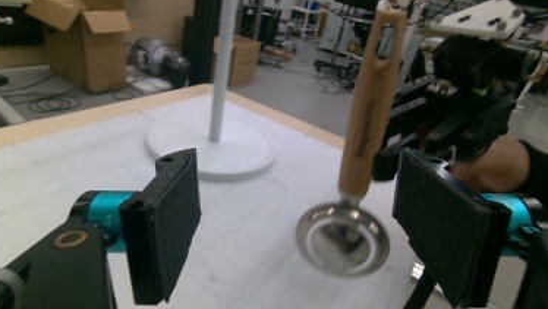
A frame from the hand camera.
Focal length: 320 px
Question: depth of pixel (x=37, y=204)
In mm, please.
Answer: Roughly 334 mm from the viewpoint.

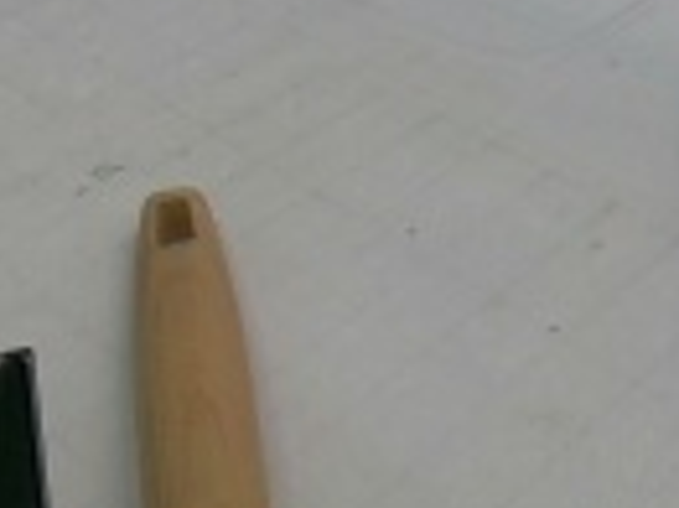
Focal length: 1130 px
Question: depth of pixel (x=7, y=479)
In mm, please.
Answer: Roughly 91 mm from the viewpoint.

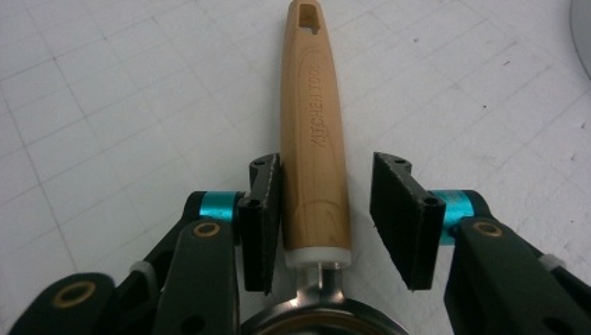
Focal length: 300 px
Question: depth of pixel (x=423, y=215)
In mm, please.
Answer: Roughly 67 mm from the viewpoint.

